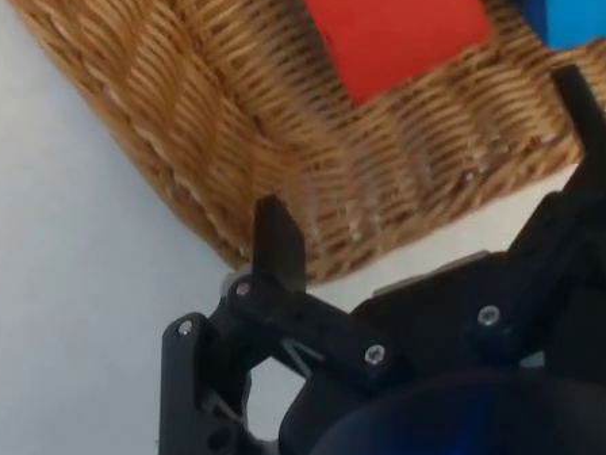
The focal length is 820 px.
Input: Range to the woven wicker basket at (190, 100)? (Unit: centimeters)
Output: 31.4cm.
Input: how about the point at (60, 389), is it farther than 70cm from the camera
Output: No
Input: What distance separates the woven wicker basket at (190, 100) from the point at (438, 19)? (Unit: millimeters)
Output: 104mm or so.
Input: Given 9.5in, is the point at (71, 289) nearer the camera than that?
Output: No
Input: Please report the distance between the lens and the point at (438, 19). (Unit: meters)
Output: 0.255m.
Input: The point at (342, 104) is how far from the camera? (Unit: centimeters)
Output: About 33.9cm from the camera.
